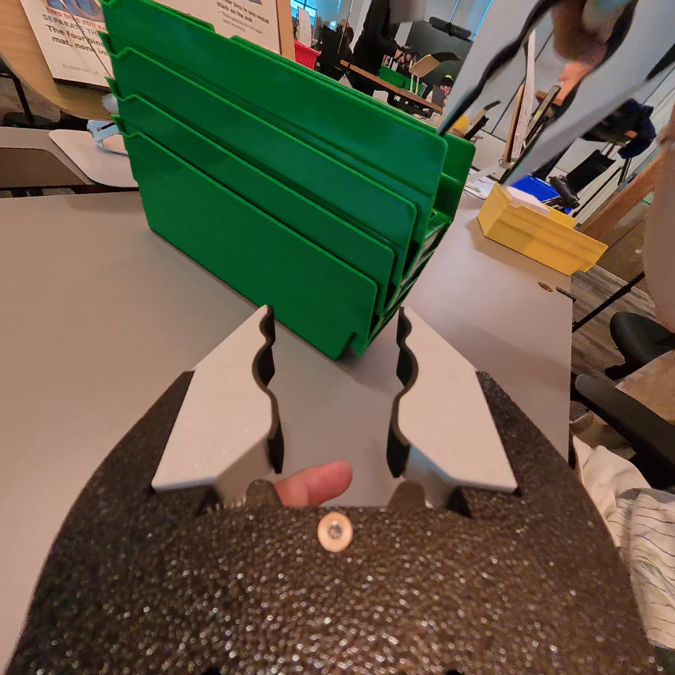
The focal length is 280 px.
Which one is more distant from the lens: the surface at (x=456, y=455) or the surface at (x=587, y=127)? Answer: the surface at (x=587, y=127)
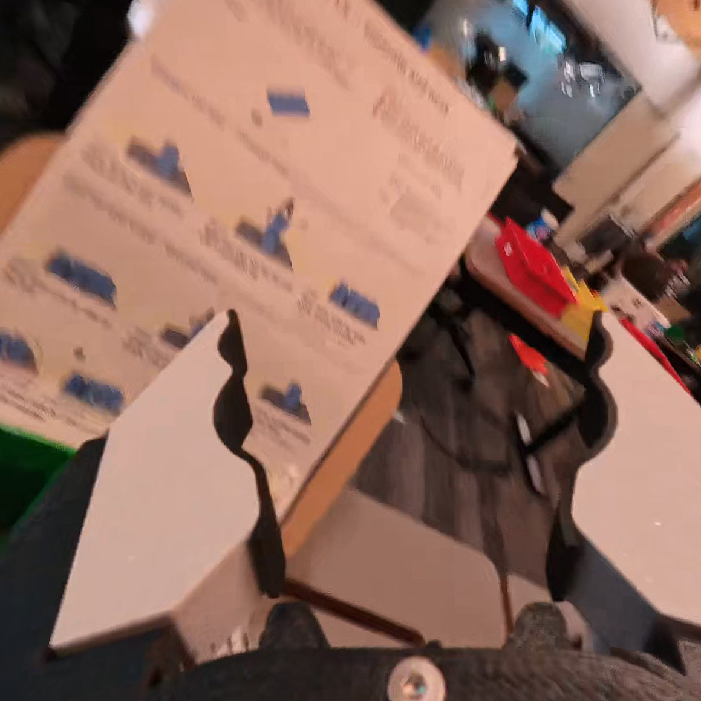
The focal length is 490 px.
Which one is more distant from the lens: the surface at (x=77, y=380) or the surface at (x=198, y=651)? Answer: the surface at (x=77, y=380)
